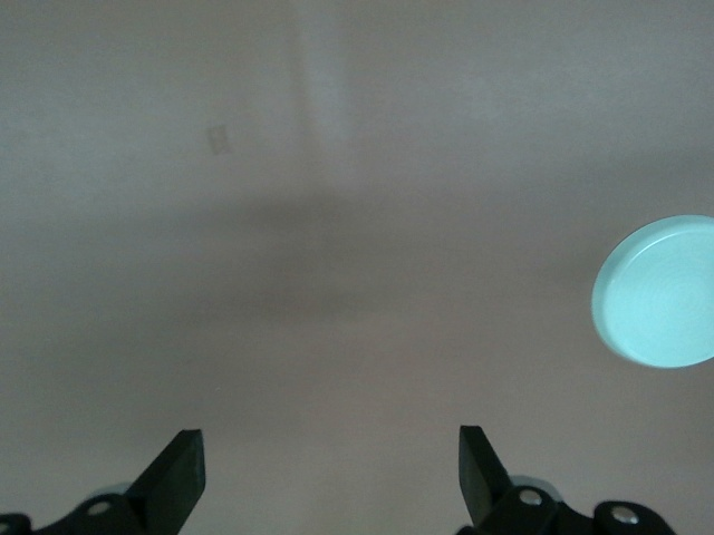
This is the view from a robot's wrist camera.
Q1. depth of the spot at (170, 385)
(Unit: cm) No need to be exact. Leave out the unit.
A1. 56

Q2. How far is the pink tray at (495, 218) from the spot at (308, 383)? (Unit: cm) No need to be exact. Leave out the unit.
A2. not visible

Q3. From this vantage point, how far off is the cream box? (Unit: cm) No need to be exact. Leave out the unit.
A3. not in frame

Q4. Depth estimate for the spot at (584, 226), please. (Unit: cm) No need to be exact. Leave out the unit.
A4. 47

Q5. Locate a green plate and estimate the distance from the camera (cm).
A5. (658, 292), 47 centimetres

